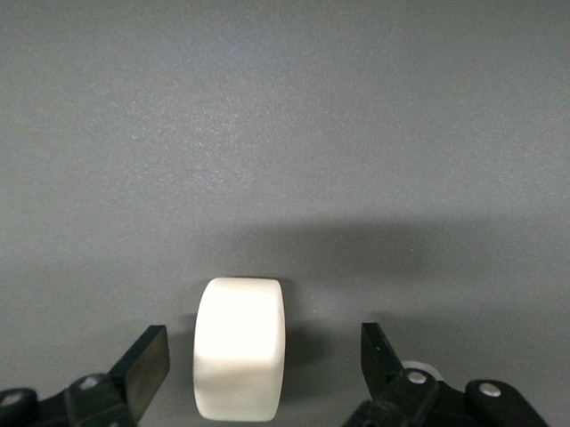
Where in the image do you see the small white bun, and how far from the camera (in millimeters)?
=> (240, 347), 137 millimetres
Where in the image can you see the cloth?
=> no cloth in this image
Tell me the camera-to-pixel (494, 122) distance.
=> 162 millimetres
